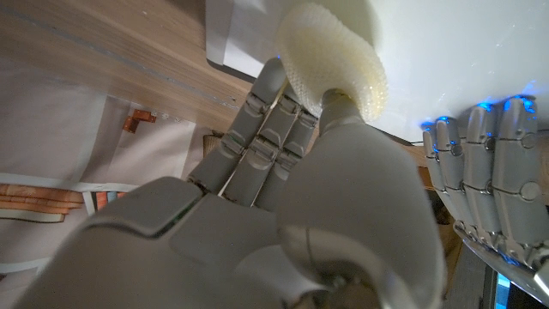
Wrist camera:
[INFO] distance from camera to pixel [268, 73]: 108 mm
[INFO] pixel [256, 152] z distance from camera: 101 mm
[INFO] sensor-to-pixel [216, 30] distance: 141 mm
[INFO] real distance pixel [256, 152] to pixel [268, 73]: 43 mm
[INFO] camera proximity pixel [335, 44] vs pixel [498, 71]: Pixel [335, 44]
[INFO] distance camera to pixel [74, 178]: 413 mm
